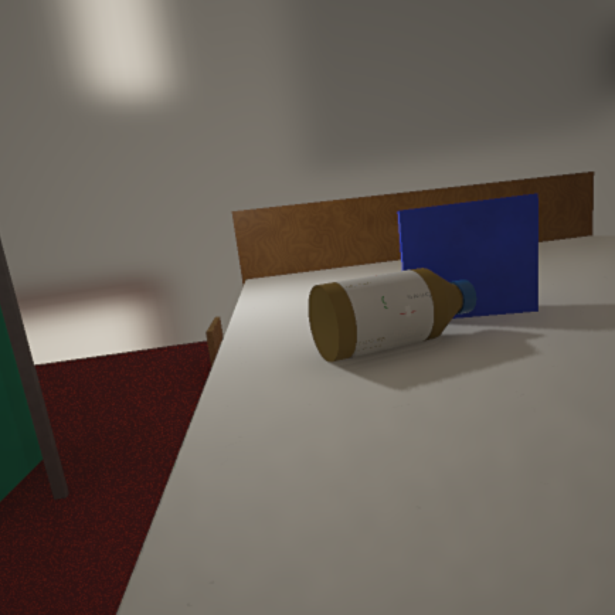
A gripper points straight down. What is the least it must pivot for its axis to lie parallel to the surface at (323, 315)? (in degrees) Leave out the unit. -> 0
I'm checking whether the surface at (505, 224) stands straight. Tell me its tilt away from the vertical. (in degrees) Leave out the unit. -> 0
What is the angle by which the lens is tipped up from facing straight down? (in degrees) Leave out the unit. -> 81
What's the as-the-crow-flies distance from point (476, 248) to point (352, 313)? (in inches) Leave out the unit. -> 7
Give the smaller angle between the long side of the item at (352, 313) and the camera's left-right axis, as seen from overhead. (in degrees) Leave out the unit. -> 20
